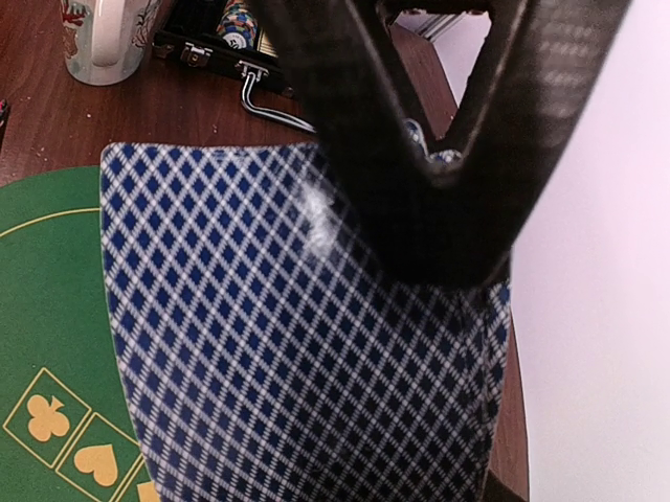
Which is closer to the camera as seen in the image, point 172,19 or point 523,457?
point 172,19

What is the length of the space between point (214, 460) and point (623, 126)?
0.55 metres

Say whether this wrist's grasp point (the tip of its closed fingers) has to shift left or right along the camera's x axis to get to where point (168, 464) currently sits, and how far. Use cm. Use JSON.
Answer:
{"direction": "left", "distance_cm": 2.6}

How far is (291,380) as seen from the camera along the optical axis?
0.05 meters

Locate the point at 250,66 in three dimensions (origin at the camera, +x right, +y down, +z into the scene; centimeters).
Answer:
(-8.5, -17.2, 30.0)

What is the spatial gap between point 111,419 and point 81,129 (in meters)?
0.22

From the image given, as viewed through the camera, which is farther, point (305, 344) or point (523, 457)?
point (523, 457)

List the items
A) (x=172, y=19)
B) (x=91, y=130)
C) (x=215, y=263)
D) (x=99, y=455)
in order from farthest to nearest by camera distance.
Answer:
(x=172, y=19) > (x=91, y=130) > (x=99, y=455) > (x=215, y=263)

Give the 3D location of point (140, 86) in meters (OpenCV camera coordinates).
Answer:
(-0.177, -0.144, 0.260)

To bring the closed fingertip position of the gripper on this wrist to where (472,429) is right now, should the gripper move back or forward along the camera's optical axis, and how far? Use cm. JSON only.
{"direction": "back", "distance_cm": 3.8}

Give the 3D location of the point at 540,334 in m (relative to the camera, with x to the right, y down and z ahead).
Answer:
(0.293, 0.126, 0.452)

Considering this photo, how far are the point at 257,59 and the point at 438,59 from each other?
454 millimetres

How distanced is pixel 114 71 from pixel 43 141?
3.27 inches

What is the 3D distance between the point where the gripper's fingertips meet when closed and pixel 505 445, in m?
0.44

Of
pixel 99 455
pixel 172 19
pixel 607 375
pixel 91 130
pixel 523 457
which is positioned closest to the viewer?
pixel 99 455

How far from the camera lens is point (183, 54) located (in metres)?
0.27

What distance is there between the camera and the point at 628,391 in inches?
13.13

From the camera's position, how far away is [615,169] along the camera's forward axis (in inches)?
14.71

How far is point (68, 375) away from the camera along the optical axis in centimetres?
17.5

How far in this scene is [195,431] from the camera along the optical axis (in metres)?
0.04

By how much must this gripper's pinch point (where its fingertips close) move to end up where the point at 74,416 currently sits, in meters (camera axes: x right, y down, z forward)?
(-0.174, 0.056, 0.076)

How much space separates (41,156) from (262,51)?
231mm

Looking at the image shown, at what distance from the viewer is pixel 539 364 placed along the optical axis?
1.464ft

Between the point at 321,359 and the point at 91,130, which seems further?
the point at 91,130

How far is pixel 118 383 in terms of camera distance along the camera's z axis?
194 mm

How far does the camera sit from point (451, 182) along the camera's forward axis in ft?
0.13

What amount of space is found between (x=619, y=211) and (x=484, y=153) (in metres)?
0.49
